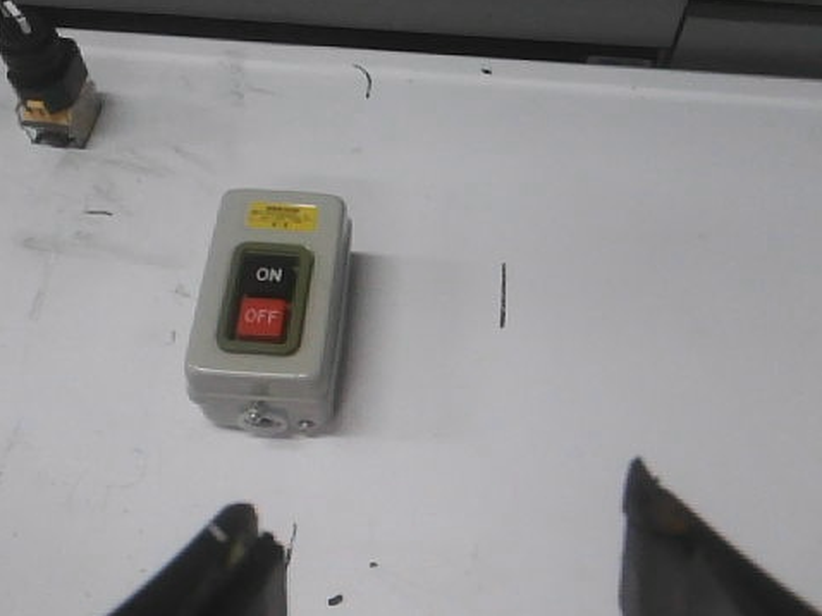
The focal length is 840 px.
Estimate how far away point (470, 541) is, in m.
0.348
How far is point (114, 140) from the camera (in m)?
0.453
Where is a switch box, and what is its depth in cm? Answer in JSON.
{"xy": [262, 357], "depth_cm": 33.2}
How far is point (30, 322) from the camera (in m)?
0.394
